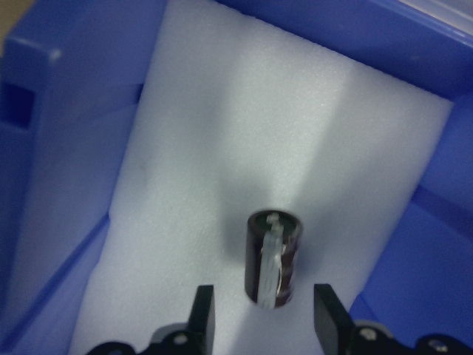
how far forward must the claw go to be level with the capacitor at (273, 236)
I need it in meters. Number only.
0.042
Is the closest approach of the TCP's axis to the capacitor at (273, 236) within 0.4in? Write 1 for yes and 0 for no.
0
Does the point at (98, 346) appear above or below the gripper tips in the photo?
below
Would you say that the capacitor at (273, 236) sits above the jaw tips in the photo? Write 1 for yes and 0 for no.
1
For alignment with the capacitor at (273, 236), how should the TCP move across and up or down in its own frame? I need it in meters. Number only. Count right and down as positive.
[0.009, -0.021]
